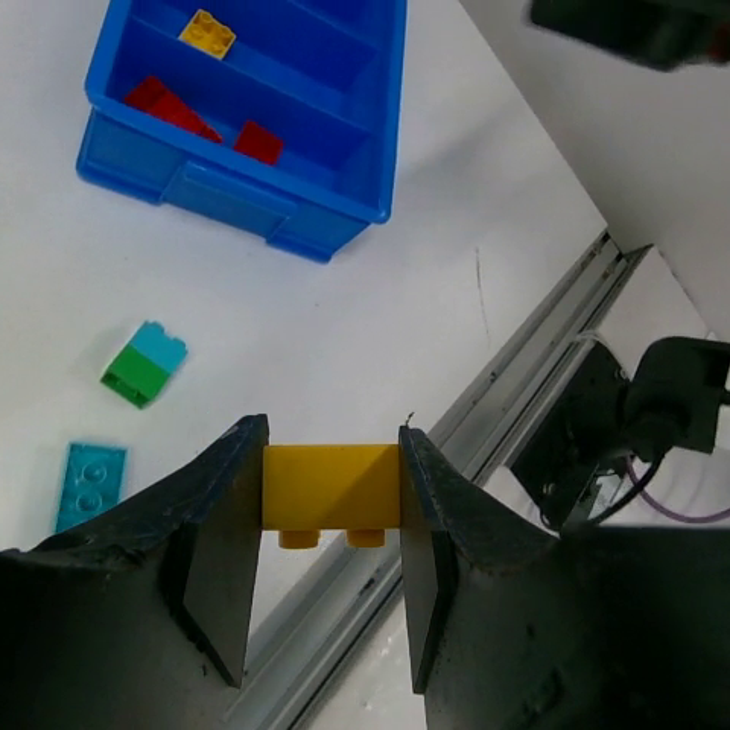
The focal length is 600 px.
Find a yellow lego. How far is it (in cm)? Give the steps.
Pixel: (330, 490)
Opposite edges: (331, 446), (332, 530)
Size in pixels = sqrt((332 - 331)^2 + (530 - 446)^2) = 84 px
Actual size: about 1.9 cm
Depth = focal length * actual size / size in pixels = 600 * 1.9 / 84 = 13.6 cm
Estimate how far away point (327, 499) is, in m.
0.133
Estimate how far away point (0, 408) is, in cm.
33.2
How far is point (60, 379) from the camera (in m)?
0.352
